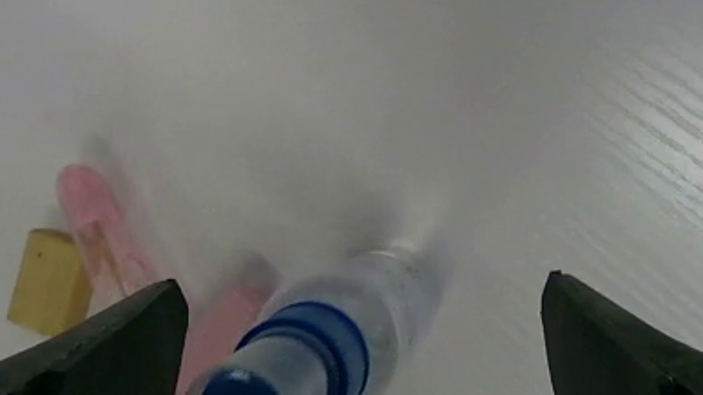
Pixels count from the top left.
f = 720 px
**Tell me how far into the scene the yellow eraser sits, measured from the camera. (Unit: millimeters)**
232 mm

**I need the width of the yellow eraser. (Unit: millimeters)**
24 mm

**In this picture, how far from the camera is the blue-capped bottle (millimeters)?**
132 mm

